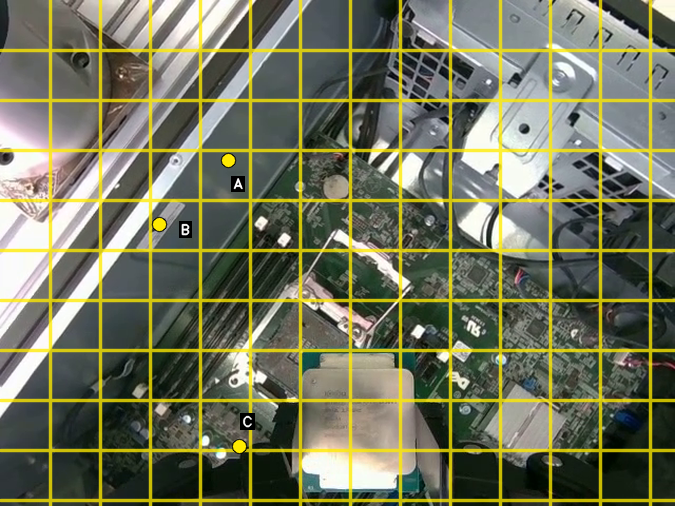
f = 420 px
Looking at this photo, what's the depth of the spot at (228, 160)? 21.6 centimeters
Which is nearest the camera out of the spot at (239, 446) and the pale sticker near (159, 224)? the pale sticker near (159, 224)
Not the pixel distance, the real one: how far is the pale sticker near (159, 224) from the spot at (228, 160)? 4.7 centimeters
